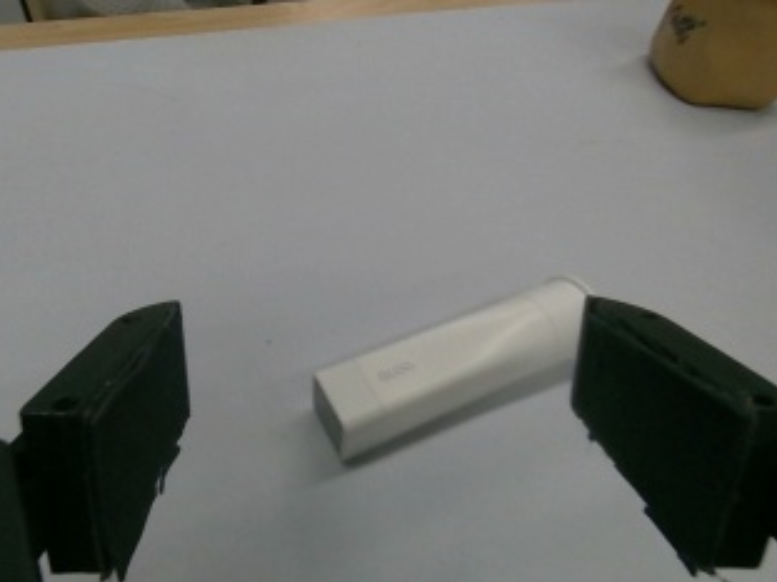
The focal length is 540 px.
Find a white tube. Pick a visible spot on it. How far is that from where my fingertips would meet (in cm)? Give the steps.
Where the fingertips would meet: pixel (371, 336), depth ≈ 11.4 cm
White tube: pixel (443, 363), depth ≈ 15.2 cm
Forward = object depth - fingertip depth = 15.2 - 11.4 = 3.8 cm
Right of the fingertips ≈ 2.3 cm
Down from the fingertips ≈ 1.0 cm
Straight-line distance = √(forward² + right² + down²) = √(3.8² + 2.3² + 1.0²) = 4.6 cm
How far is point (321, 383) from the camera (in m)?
0.146
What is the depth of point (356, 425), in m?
0.142
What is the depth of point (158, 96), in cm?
28.0
